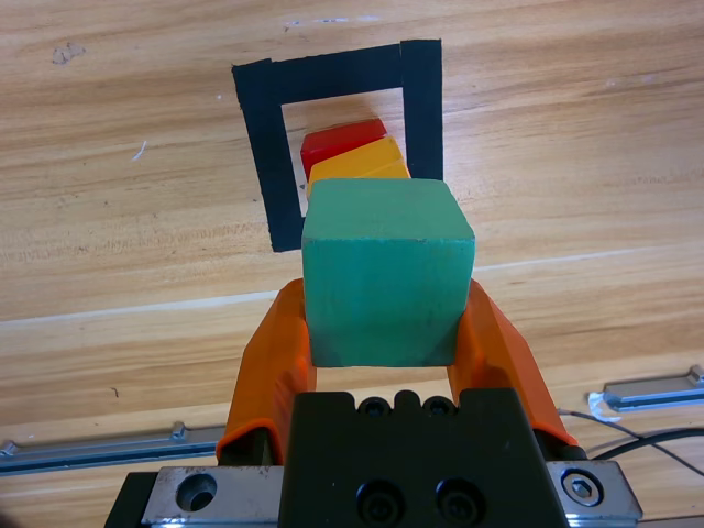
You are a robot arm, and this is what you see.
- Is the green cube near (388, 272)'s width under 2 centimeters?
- No.
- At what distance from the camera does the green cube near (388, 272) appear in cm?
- 10 centimeters.
